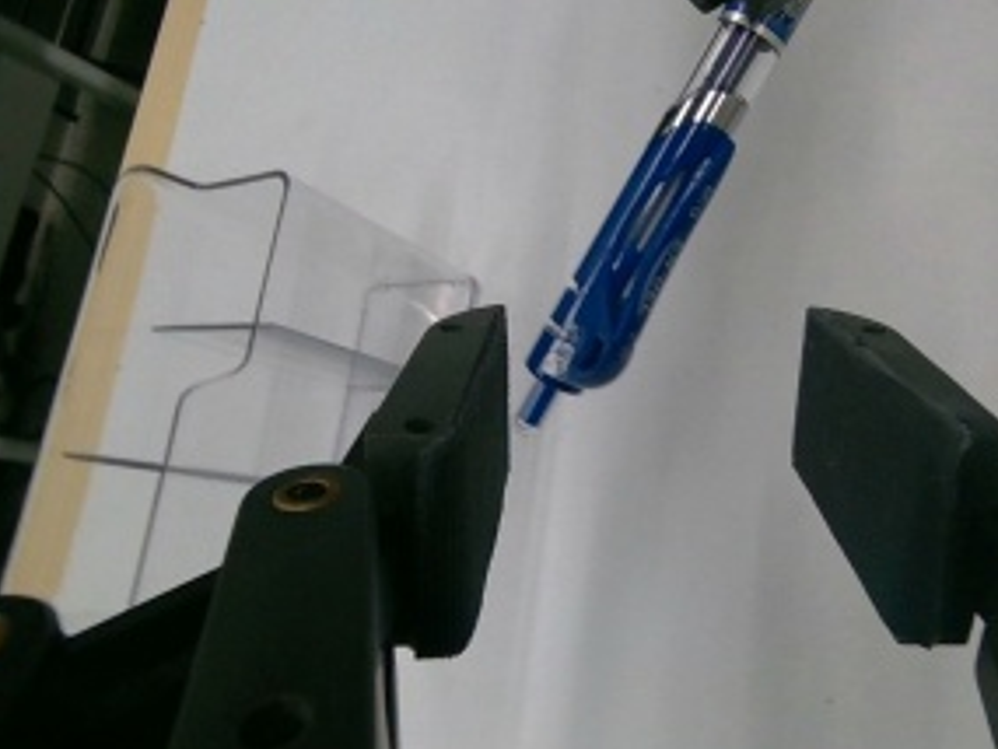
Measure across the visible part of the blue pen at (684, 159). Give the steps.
Actual span ≈ 6.7 cm
Edge pixels: (561, 390), (759, 19)
Span in the image = √((759 − 561)² + (390 − 19)²) = 421 px
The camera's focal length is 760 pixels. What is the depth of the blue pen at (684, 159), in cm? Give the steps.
Distance = focal length × actual span ÷ span in the image = 760 × 6.7 ÷ 421 = 12.1 cm
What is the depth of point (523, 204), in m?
0.279
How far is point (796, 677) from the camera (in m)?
0.194
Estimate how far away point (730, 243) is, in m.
0.234
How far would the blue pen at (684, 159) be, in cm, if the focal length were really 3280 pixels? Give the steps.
Distance = focal length × actual span ÷ span in the image = 3280 × 6.7 ÷ 421 = 52.2 cm
